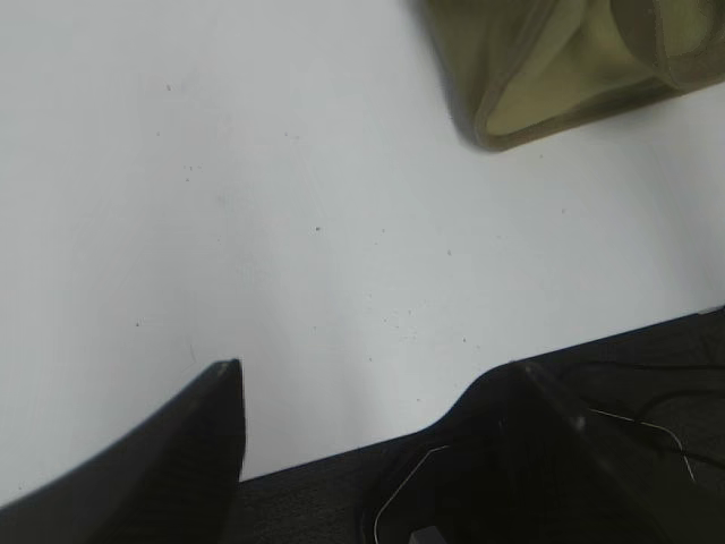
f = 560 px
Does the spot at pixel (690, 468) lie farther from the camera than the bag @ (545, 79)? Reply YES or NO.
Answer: YES
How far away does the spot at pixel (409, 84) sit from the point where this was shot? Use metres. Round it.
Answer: 0.38 metres
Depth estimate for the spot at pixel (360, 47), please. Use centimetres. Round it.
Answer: 39 centimetres
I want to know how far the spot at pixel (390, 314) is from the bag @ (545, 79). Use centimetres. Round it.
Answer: 16 centimetres
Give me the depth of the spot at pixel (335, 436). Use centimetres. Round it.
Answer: 32 centimetres
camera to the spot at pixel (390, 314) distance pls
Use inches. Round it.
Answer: 13 inches
